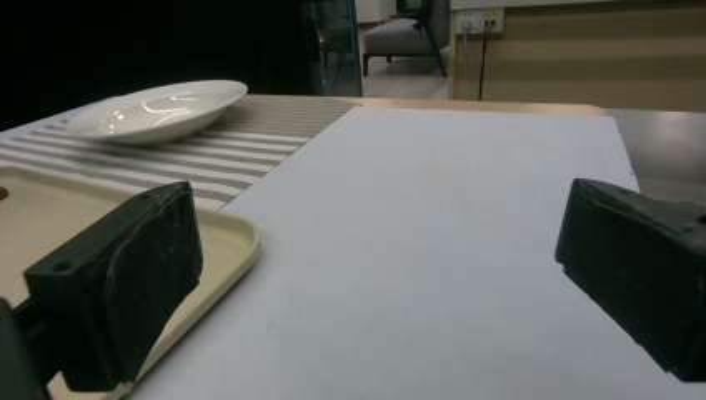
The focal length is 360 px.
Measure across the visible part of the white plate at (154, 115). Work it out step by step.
Physical span: about 18.6 cm
Edge pixels: (71, 134), (240, 97)
Apparent span = sqrt((240 - 71)^2 + (134 - 97)^2) = 173 px
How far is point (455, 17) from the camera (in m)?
1.40
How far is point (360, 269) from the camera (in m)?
0.21
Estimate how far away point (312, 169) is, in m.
0.33
